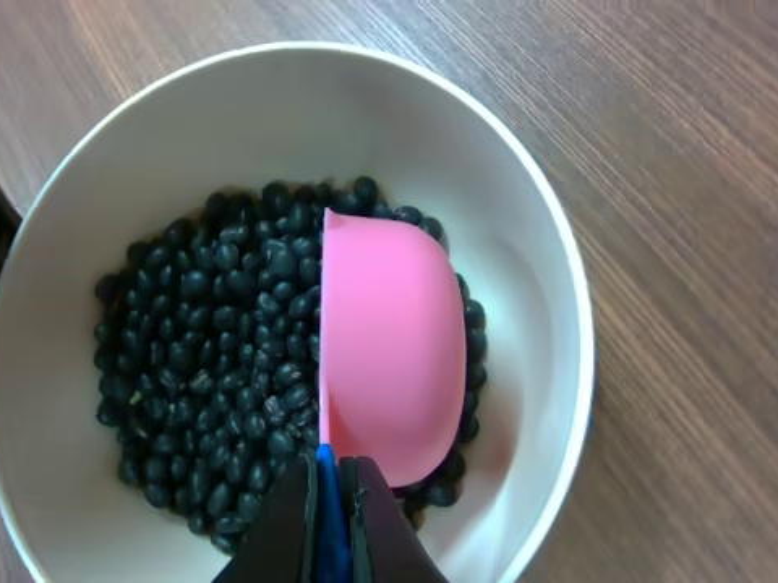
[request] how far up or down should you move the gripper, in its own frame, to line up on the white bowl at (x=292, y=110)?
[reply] 5.3cm up
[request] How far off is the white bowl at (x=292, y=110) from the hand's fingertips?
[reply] 12.0cm
